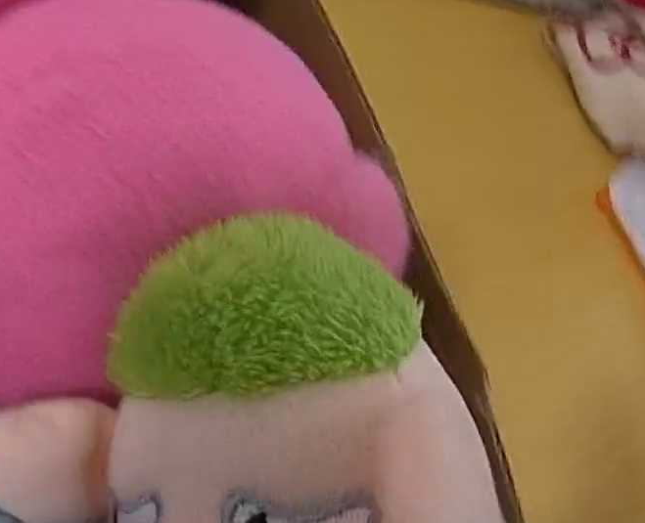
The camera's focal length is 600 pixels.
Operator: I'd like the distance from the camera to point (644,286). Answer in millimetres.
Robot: Roughly 349 mm.
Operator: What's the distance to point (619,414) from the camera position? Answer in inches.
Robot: Roughly 12 in.
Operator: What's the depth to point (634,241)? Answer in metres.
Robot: Roughly 0.35 m.
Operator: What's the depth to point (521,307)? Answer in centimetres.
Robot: Roughly 31 cm.
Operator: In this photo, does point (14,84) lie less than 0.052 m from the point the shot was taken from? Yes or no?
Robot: No.
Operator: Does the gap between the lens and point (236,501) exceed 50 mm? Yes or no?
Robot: Yes.
